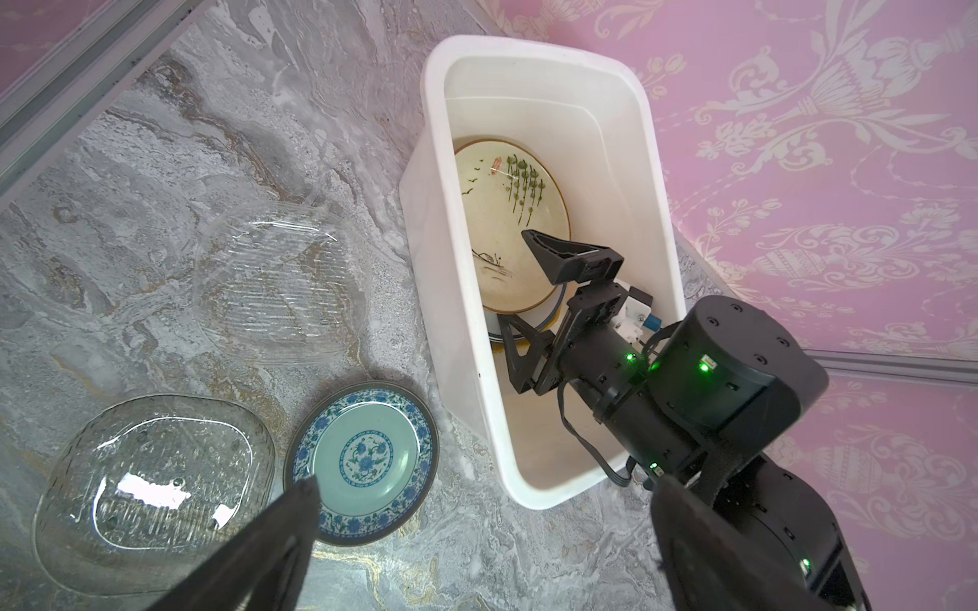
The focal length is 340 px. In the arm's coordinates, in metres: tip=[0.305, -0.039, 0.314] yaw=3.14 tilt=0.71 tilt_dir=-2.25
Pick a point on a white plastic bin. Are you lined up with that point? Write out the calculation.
White plastic bin: at (558, 100)
Going straight down, the gripper lands at: (343, 371)
Offset right in the image ≈ 0.175 m
Offset up in the image ≈ 0.250 m
Image right, in the arm's axes = (cos(yaw), sin(yaw)) = (cos(3.14), sin(3.14)) = (-1.000, 0.002)
Image up, in the arm's axes = (-sin(yaw), cos(yaw)) = (-0.002, -1.000)
Move = offset right × image right + offset up × image up = 0.175 × (-1.000, 0.002) + 0.250 × (-0.002, -1.000) = (-0.175, -0.250) m
New position = tip + move = (0.305, -0.039) + (-0.175, -0.250) = (0.130, -0.289) m
Length of the move = √((-0.175)² + (-0.250)²) = 0.305 m
Lined up (within 0.02 m)? 0.305 ≥ 0.02, so no
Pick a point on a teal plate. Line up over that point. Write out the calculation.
Teal plate: at (364, 444)
Going straight down, the gripper lands at: (343, 371)
Offset right in the image ≈ 0.022 m
Offset up in the image ≈ -0.072 m
Image right, in the arm's axes = (cos(yaw), sin(yaw)) = (cos(3.14), sin(3.14)) = (-1.000, 0.002)
Image up, in the arm's axes = (-sin(yaw), cos(yaw)) = (-0.002, -1.000)
Move = offset right × image right + offset up × image up = 0.022 × (-1.000, 0.002) + (-0.072) × (-0.002, -1.000) = (-0.022, 0.072) m
New position = tip + move = (0.305, -0.039) + (-0.022, 0.072) = (0.283, 0.033) m
Length of the move = √((-0.022)² + 0.072²) = 0.075 m
Lined up already (within 0.02 m)? 0.075 ≥ 0.02, so no
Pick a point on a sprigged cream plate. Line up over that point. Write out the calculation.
Sprigged cream plate: at (511, 194)
Going straight down, the gripper lands at: (343, 371)
Offset right in the image ≈ 0.173 m
Offset up in the image ≈ 0.189 m
Image right, in the arm's axes = (cos(yaw), sin(yaw)) = (cos(3.14), sin(3.14)) = (-1.000, 0.002)
Image up, in the arm's axes = (-sin(yaw), cos(yaw)) = (-0.002, -1.000)
Move = offset right × image right + offset up × image up = 0.173 × (-1.000, 0.002) + 0.189 × (-0.002, -1.000) = (-0.173, -0.189) m
New position = tip + move = (0.305, -0.039) + (-0.173, -0.189) = (0.132, -0.228) m
Length of the move = √((-0.173)² + (-0.189)²) = 0.256 m
Lined up already (within 0.02 m)? 0.256 ≥ 0.02, so no
